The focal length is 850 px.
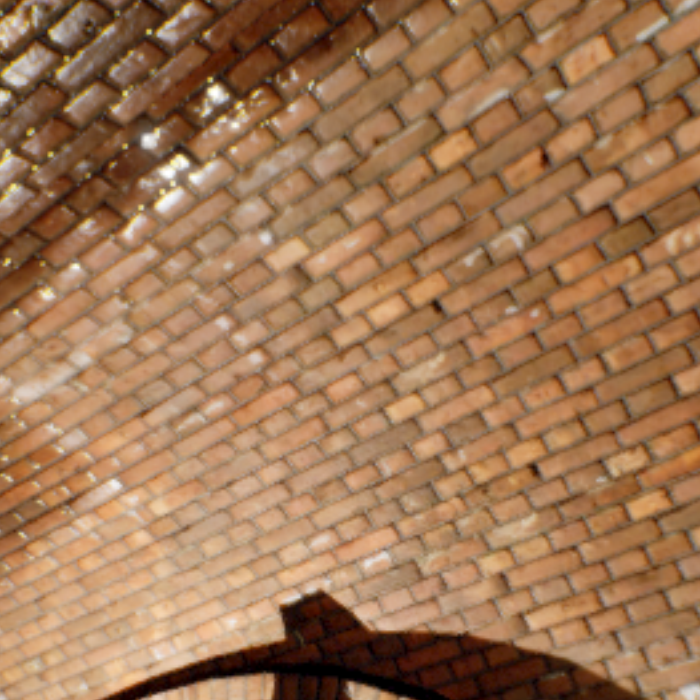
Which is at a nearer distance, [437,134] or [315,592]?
[437,134]

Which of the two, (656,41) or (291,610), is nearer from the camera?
(656,41)

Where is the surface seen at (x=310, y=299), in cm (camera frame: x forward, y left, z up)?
(303, 14, 15)

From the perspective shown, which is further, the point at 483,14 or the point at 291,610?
the point at 291,610

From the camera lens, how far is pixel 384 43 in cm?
246

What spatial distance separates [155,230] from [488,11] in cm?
115

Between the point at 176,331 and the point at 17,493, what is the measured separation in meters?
1.21

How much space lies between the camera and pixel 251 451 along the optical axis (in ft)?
11.2

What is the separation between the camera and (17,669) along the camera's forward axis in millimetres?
4223

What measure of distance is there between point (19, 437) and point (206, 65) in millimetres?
1785

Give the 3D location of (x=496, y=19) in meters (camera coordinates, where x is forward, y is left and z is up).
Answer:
(2.44, -0.38, 0.83)

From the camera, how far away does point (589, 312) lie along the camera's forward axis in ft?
9.73

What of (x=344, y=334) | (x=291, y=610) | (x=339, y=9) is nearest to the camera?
(x=339, y=9)

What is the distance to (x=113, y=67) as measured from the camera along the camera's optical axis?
7.14 feet

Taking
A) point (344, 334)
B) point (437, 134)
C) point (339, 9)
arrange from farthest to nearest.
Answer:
point (344, 334)
point (437, 134)
point (339, 9)

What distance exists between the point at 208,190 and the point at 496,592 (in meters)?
1.88

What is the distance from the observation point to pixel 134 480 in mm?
3564

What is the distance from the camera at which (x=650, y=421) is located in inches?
120

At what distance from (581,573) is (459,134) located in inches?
66.3

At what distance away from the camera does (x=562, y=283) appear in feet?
9.63

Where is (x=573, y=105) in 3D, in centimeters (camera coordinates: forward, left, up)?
(261, -63, 66)

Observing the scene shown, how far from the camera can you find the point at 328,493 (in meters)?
3.45

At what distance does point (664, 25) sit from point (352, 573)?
2.24 m
